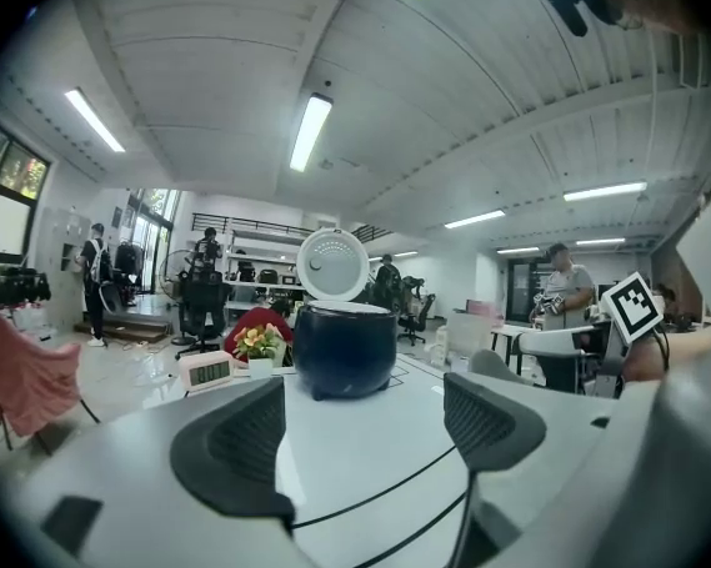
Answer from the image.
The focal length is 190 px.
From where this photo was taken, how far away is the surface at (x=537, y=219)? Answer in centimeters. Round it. 296 centimeters
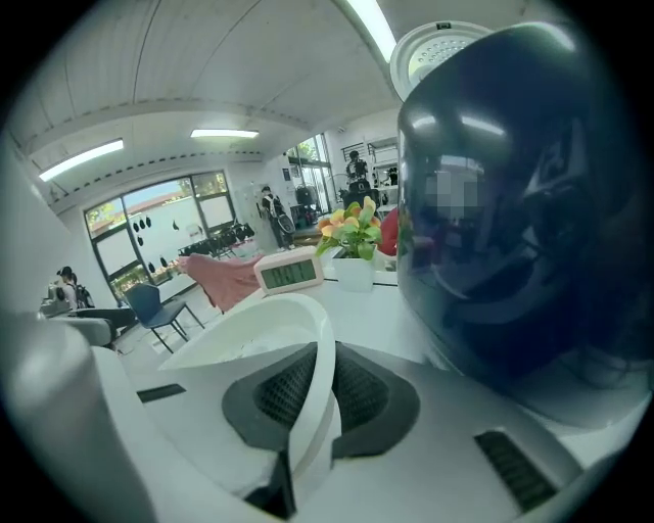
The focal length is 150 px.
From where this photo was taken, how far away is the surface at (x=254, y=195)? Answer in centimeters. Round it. 352 centimeters
